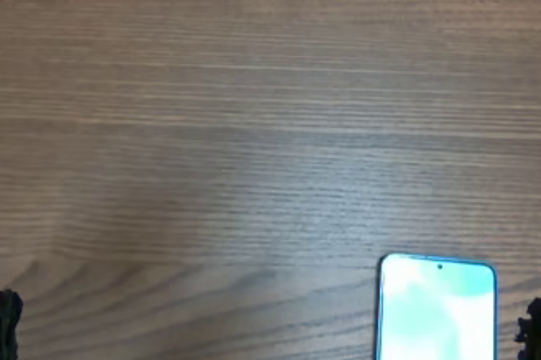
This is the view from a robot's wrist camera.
Q1. Sideways move to line up with the phone @ [436, 304], please. Report lengths in cm. A rough figure will do. Digits only. Positive means right.
A1. 10

Q2. How far in front of the end effector tip, along its axis, is the phone @ [436, 304]? Report lengths in cm. A rough figure will do. Digits only.
A2. 19

